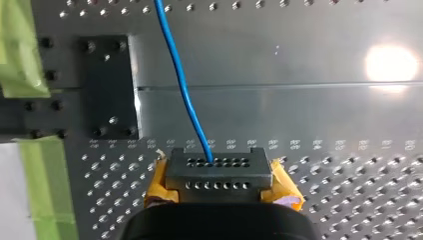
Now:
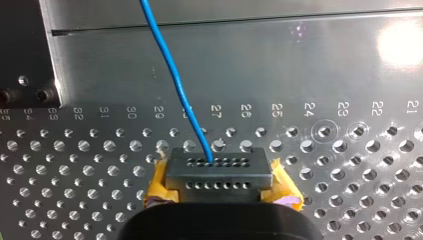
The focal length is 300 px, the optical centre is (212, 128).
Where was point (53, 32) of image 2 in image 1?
[138, 88]
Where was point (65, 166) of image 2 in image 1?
[135, 182]
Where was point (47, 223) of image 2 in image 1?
[115, 226]
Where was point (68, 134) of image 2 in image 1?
[141, 159]
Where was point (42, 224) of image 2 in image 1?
[111, 227]
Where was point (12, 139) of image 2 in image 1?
[96, 161]
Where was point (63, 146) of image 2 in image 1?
[136, 167]
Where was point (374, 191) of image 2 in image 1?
[362, 202]
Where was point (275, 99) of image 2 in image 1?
[293, 137]
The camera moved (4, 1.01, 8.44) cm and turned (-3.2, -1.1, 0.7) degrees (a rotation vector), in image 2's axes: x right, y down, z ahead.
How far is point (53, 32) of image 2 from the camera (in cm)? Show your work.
Same point in image 1: (138, 88)
Lens distortion: small
With the camera's turn undone = (138, 88) rotated by (3.2, 1.1, -0.7) degrees = (143, 72)
Shift in x = 143 - 53 = 90 px
Pixels from centre = 143 - 212 = -69 px
Depth = (focal length * move right - pixels from centre * move ahead) / shift = (300 * 4 - (-69) * 8.44) / 90 = (1200 - (-582.36)) / 90 = 1782.36 / 90 = 19.8 cm
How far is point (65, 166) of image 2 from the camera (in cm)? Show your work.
Same point in image 1: (135, 182)
Lens distortion: small
With the camera's turn undone = (135, 182) rotated by (3.2, 1.1, -0.7) degrees = (142, 166)
Shift in x = 142 - 65 = 77 px
Pixels from centre = 142 - 212 = -70 px
Depth = (focal length * move right - pixels from centre * move ahead) / shift = (300 * 4 - (-70) * 8.44) / 77 = (1200 - (-590.8)) / 77 = 1790.8 / 77 = 23.3 cm
